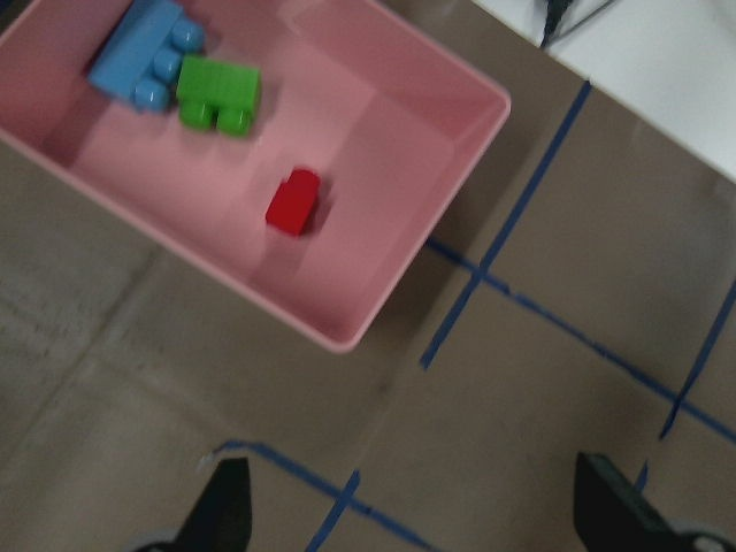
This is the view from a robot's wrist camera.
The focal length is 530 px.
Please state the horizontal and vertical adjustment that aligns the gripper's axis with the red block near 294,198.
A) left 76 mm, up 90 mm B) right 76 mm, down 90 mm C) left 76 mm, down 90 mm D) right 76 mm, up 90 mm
A) left 76 mm, up 90 mm
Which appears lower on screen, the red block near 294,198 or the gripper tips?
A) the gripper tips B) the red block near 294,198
A) the gripper tips
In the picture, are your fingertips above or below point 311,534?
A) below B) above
B) above
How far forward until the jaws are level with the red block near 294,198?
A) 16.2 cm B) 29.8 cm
B) 29.8 cm
